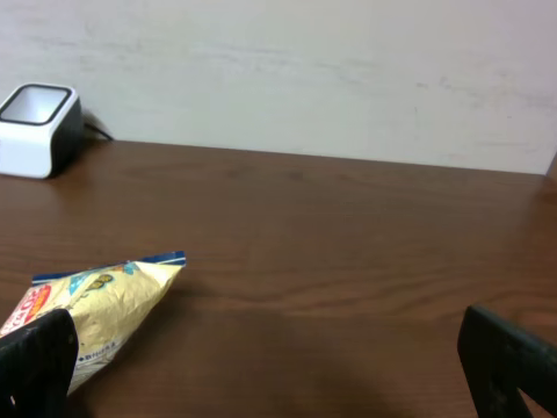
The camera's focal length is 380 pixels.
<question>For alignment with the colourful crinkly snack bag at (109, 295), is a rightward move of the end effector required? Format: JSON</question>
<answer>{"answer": false}</answer>
